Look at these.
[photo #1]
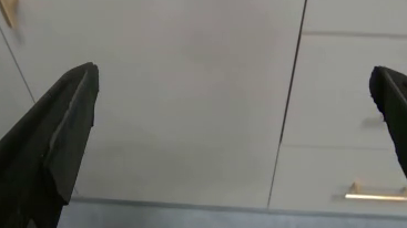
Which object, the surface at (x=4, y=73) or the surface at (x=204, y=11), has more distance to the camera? the surface at (x=4, y=73)
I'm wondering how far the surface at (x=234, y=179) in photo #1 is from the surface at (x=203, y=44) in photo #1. approximately 336 millimetres
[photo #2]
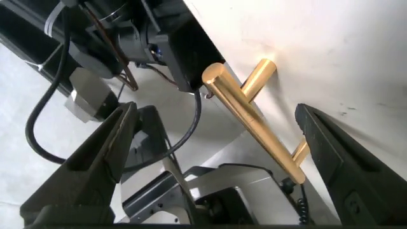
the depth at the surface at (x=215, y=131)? approximately 934 millimetres
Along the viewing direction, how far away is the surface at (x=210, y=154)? approximately 1013 millimetres
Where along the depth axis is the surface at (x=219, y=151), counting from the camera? approximately 1016 millimetres
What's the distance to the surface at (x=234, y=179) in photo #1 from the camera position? approximately 709 millimetres
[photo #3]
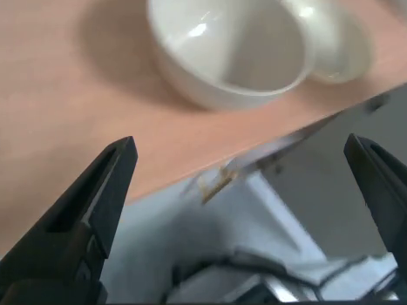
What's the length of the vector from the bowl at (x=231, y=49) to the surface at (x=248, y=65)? approximately 26 millimetres
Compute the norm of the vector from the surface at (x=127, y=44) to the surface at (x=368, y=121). approximately 567 millimetres
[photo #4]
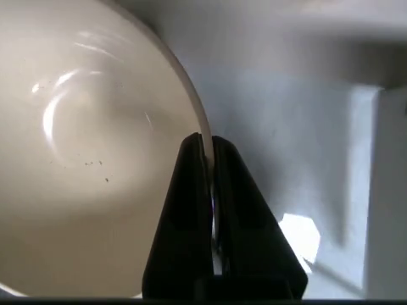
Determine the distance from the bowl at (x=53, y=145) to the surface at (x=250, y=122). approximately 535 millimetres
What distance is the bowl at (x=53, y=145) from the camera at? approximately 184 millimetres
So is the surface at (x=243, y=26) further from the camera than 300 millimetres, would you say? yes
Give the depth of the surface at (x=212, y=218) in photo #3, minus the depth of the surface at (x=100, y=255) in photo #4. 867 millimetres
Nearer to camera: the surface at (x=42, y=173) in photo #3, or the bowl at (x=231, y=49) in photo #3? the surface at (x=42, y=173) in photo #3
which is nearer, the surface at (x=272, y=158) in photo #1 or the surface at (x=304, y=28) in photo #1 the surface at (x=304, y=28) in photo #1
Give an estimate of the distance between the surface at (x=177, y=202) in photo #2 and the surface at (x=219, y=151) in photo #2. approximately 596 millimetres
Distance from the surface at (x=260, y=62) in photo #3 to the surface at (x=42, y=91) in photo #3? approximately 201 millimetres
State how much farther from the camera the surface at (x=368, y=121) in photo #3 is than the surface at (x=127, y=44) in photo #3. approximately 344 millimetres
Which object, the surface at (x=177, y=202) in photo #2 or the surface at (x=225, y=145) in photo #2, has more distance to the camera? the surface at (x=225, y=145) in photo #2
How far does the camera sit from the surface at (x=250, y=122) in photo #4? approximately 670 millimetres
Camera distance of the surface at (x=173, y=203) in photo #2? approximately 436 millimetres
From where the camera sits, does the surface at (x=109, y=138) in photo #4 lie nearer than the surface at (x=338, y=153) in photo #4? yes
